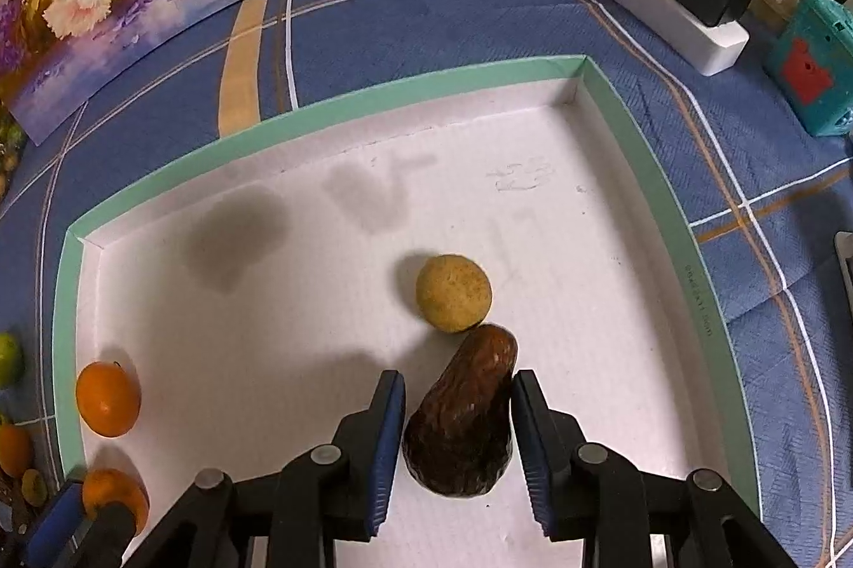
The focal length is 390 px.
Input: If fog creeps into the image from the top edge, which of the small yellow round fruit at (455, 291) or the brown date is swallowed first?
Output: The small yellow round fruit
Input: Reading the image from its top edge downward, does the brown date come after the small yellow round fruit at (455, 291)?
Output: Yes
